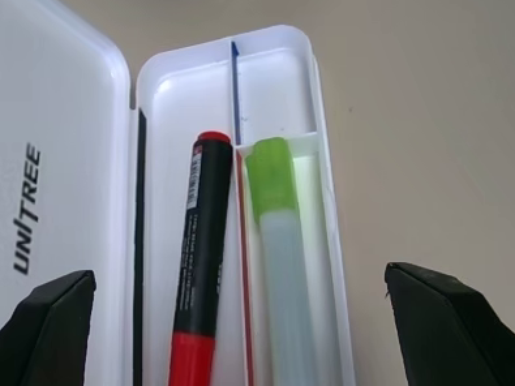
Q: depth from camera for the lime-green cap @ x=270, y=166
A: 21 centimetres.
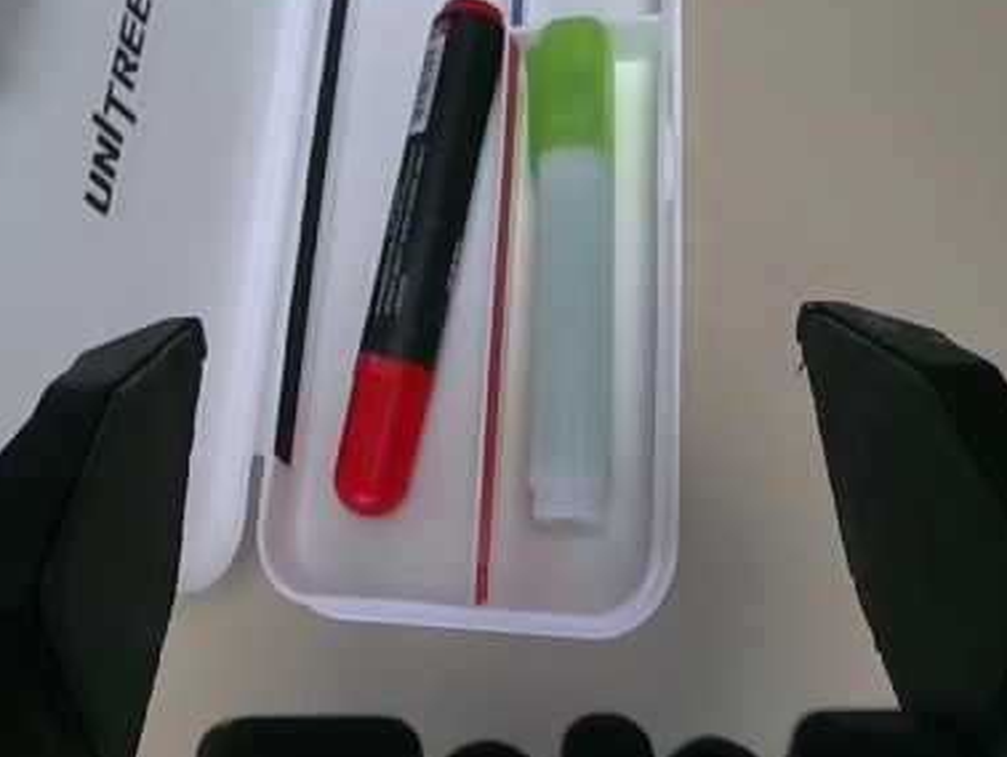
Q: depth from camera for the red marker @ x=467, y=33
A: 25 centimetres.
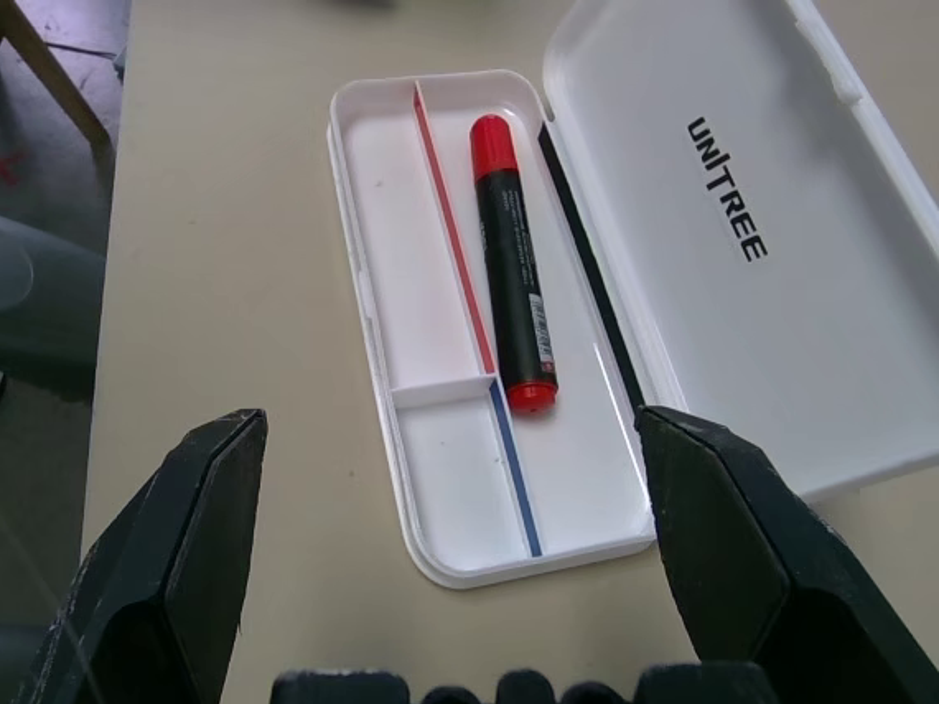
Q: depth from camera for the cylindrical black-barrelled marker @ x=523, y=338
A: 22 centimetres.
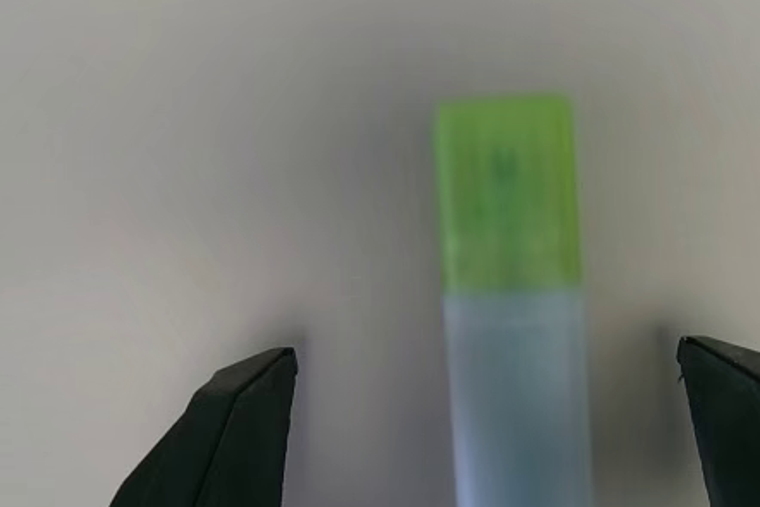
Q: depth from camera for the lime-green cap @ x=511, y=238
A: 13 centimetres.
